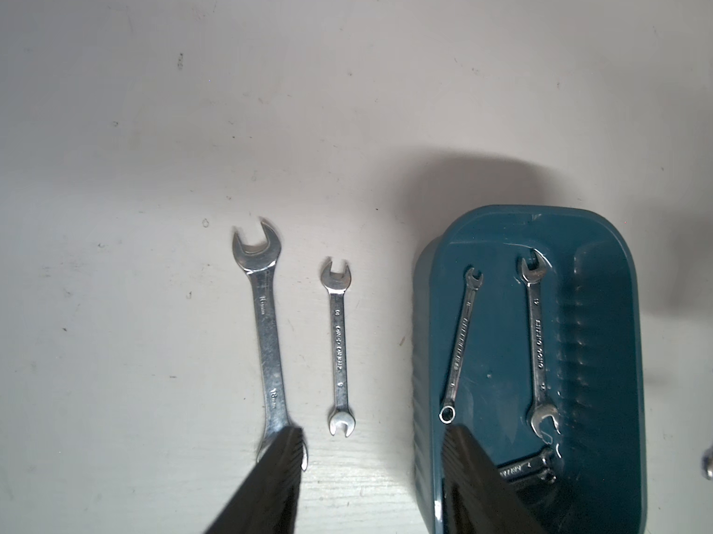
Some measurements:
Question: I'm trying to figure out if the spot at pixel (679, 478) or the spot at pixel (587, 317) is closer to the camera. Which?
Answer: spot at pixel (587, 317)

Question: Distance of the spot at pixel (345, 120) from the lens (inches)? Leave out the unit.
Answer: 9.9

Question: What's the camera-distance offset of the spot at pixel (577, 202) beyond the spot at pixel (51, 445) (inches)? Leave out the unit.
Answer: 3.1

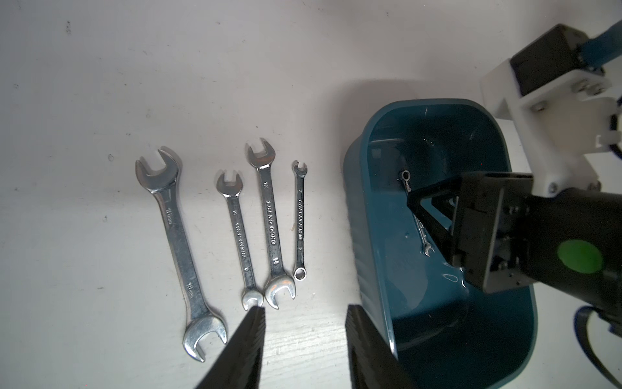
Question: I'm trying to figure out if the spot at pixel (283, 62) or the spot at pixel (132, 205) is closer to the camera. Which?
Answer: spot at pixel (132, 205)

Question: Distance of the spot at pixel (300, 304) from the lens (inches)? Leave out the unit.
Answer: 8.5

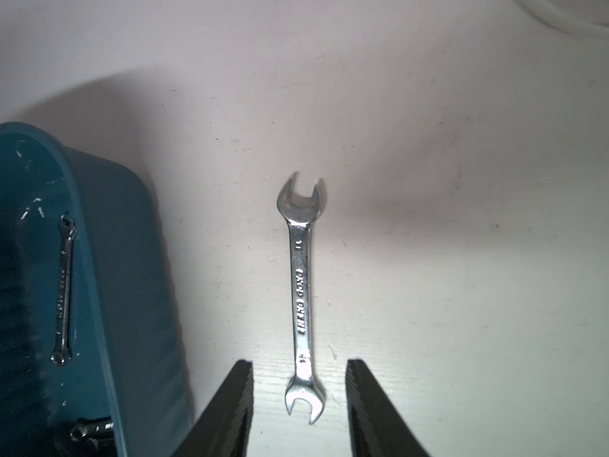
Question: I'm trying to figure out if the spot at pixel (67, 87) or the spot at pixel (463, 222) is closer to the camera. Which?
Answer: spot at pixel (463, 222)

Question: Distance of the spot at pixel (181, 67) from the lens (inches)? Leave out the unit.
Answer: 7.2

